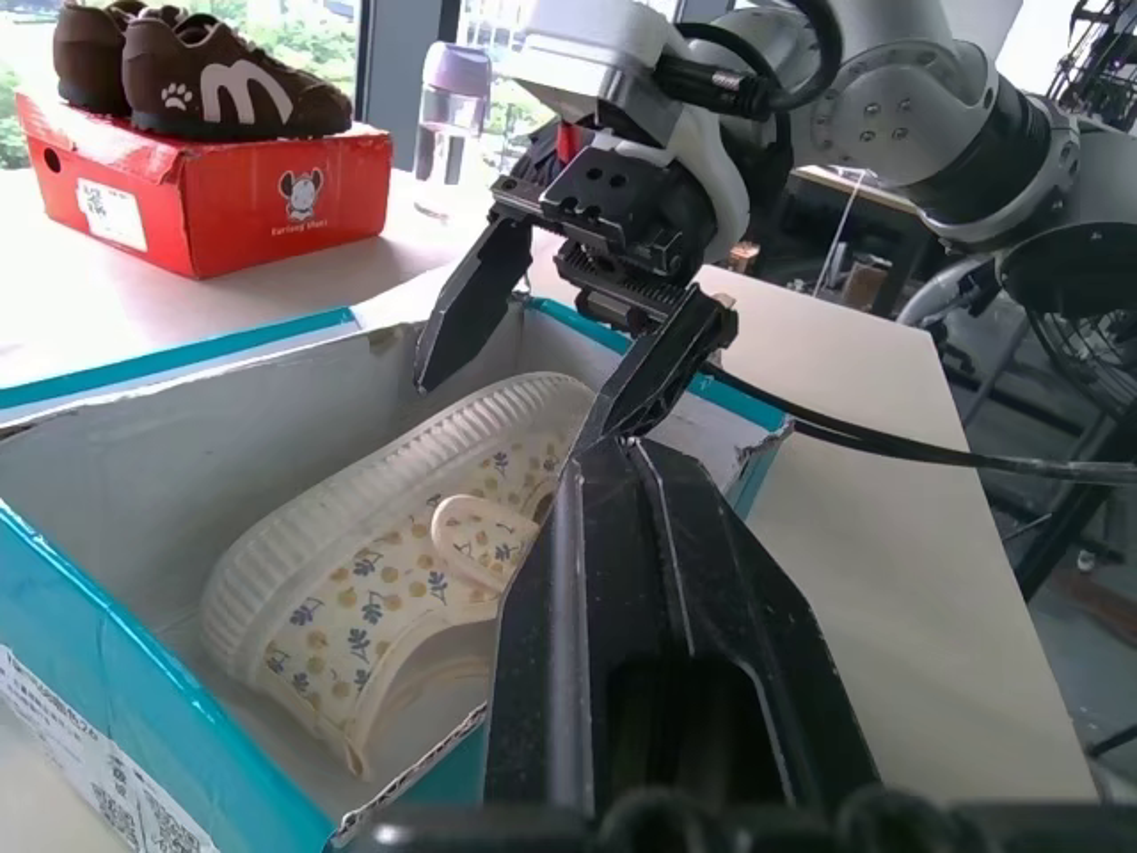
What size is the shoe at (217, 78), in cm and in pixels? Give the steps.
Physical size: about 12.5 cm
Opposite edges: (123, 78), (318, 78)
Apparent size = 318 - 123 = 195 px
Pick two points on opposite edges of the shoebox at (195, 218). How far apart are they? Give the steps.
Physical size: about 8.2 cm
Opposite edges: (190, 275), (202, 143)
Apparent size = sqrt((202 - 190)^2 + (275 - 143)^2) = 133 px
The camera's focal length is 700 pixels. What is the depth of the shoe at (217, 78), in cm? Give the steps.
Depth = focal length * physical size / apparent size = 700 * 12.5 / 195 = 44.9 cm
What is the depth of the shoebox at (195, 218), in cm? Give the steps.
Depth = focal length * physical size / apparent size = 700 * 8.2 / 133 = 43.2 cm
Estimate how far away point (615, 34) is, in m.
0.173
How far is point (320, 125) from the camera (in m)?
0.496
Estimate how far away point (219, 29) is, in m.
0.429
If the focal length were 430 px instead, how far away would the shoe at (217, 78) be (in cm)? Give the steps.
Depth = focal length * physical size / apparent size = 430 * 12.5 / 195 = 27.6 cm
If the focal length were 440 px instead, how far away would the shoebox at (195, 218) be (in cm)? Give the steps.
Depth = focal length * physical size / apparent size = 440 * 8.2 / 133 = 27.1 cm
